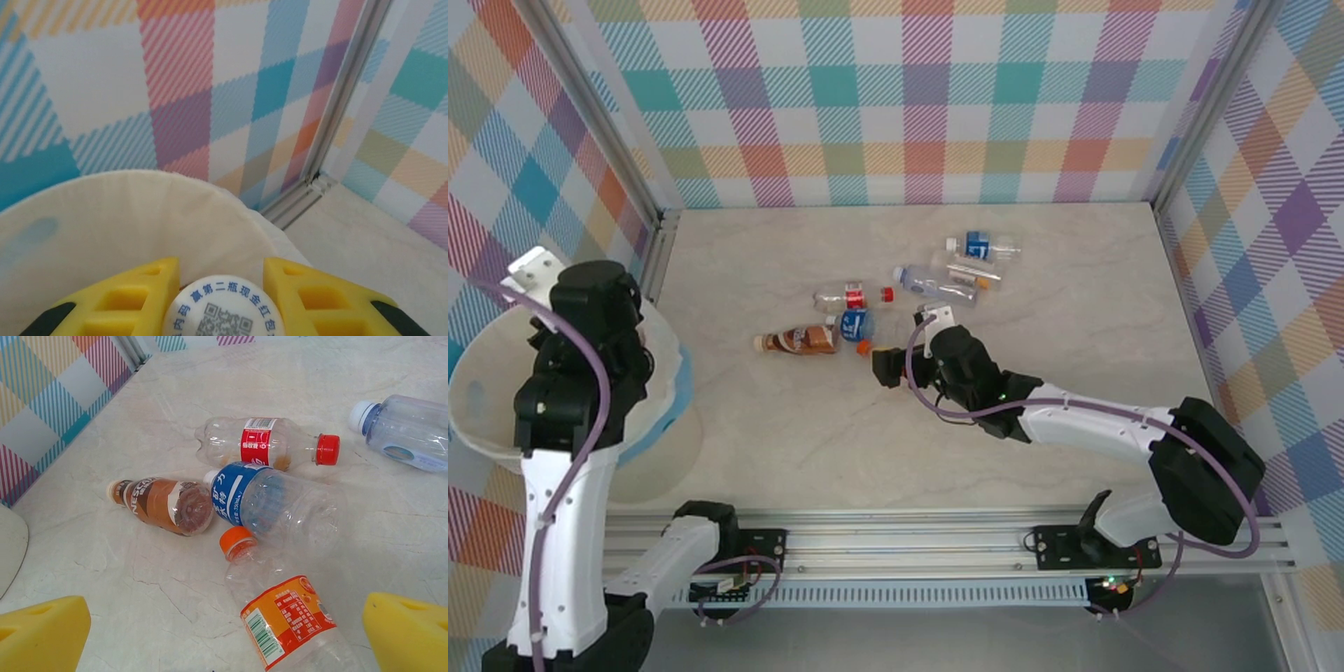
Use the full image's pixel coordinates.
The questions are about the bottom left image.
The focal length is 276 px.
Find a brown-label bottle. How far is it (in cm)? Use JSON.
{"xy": [164, 504], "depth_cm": 26.9}
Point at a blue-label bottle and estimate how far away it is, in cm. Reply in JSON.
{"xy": [269, 504], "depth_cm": 22.7}
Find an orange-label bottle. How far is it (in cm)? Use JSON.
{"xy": [288, 616], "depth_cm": 17.9}
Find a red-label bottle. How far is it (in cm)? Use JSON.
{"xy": [269, 444], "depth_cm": 27.7}
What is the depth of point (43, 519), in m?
0.432
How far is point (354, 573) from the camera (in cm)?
23.2
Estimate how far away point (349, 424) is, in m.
0.292
